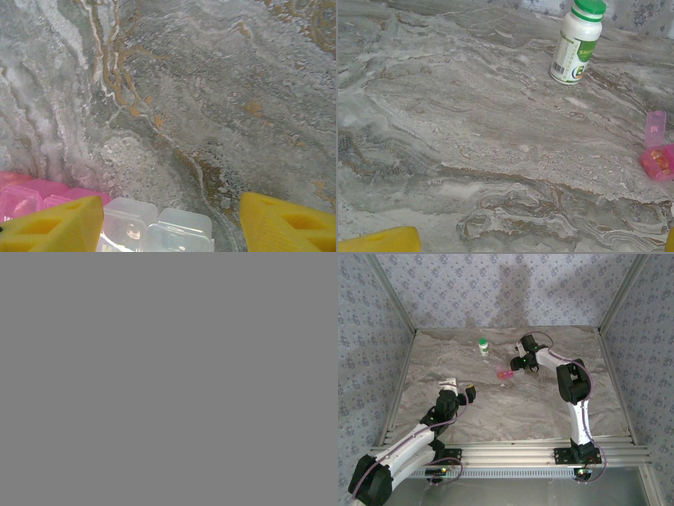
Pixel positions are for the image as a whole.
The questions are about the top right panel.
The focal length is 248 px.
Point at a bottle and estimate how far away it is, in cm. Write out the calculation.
Position in the image: (577, 41)
Edges: (559, 34), (595, 45)
Span in pixels = sqrt((595 - 559)**2 + (45 - 34)**2) = 38 px
Physical span ~ 4.8 cm
Depth = focal length * physical span / span in pixels = 248 * 4.8 / 38 = 31.3 cm
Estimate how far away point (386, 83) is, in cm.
28.5
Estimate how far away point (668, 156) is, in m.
0.286
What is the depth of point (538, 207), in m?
0.231
